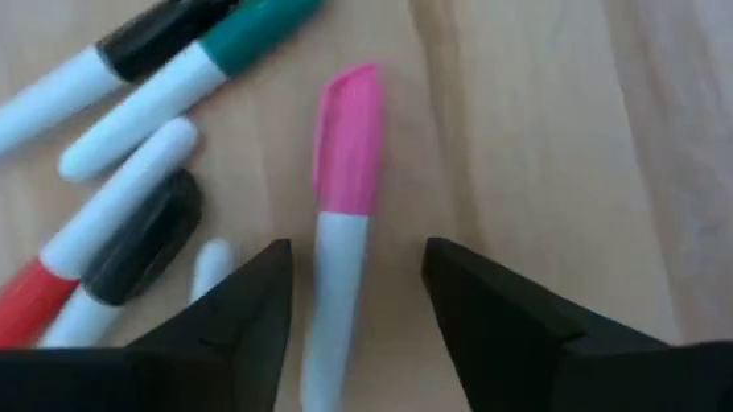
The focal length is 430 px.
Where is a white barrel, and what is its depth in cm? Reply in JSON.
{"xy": [82, 81], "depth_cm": 11.7}
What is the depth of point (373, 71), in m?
0.107
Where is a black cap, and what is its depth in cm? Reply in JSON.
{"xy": [138, 48], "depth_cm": 11.3}
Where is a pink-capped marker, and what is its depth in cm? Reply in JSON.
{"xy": [349, 126], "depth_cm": 10.5}
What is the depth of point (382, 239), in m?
0.114
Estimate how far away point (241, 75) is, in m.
0.119
